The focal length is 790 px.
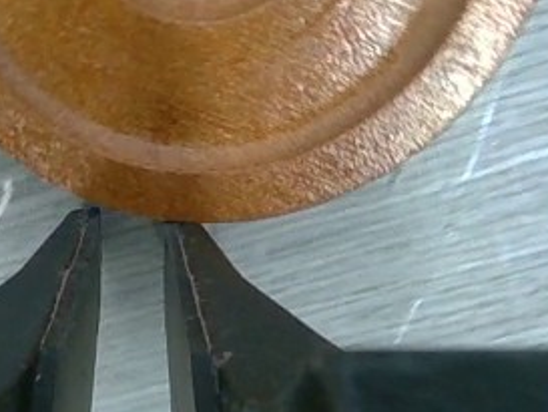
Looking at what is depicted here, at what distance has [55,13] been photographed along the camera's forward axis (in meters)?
0.13

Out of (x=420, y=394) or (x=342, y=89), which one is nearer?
(x=420, y=394)

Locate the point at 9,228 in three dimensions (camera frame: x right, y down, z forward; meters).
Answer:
(-0.051, 0.004, 0.147)

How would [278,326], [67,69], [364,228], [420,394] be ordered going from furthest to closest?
1. [364,228]
2. [67,69]
3. [278,326]
4. [420,394]

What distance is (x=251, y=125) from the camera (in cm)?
13.2

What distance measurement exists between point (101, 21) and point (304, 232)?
0.181 feet

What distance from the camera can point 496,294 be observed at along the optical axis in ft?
0.52

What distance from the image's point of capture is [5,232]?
14.7 cm

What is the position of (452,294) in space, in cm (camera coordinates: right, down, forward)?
(3.3, 1.6, 15.9)

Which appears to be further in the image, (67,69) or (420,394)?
(67,69)

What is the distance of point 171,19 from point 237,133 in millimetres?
22

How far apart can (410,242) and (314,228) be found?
0.02 meters

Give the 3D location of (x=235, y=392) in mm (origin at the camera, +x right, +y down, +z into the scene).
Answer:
(-3, 15, 65)

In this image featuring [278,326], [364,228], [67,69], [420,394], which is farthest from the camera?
[364,228]

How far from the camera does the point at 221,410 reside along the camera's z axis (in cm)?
6.4

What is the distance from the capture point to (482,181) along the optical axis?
0.15 metres

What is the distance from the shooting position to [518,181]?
153mm

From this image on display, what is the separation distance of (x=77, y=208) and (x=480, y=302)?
7.9 centimetres

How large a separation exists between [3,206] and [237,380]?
0.294 feet

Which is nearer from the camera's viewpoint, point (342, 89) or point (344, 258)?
point (342, 89)

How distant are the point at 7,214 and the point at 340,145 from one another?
64 mm

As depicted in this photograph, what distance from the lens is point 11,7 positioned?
124mm

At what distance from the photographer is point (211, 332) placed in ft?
0.29
